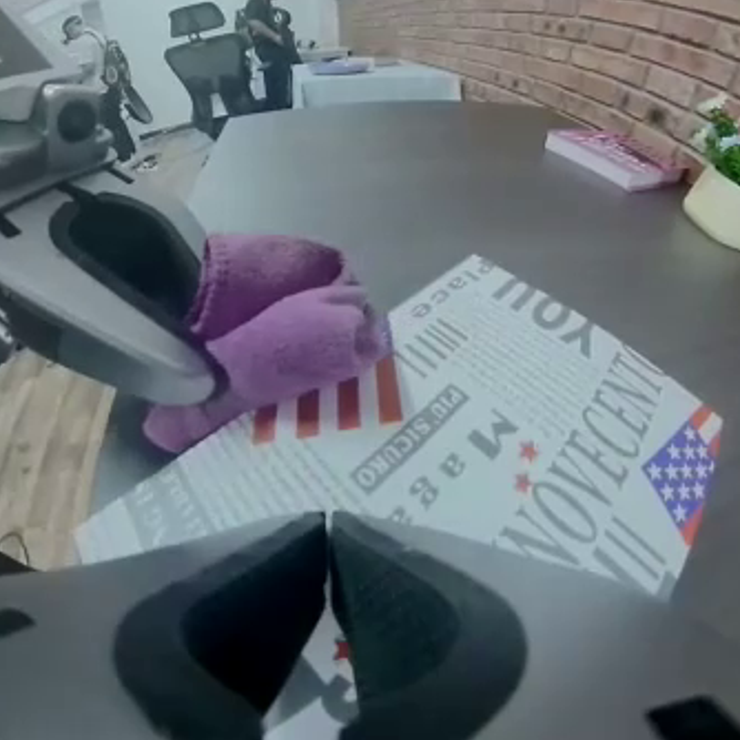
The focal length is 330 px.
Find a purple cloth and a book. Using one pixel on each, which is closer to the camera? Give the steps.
Purple cloth: at (282, 313), depth ~ 10.6 cm
Book: at (603, 151), depth ~ 36.3 cm
Compare the depths: 10.6 < 36.3
Closer to the camera: purple cloth
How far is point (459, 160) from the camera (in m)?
0.391
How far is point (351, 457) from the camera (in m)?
0.122
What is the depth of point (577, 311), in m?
0.208
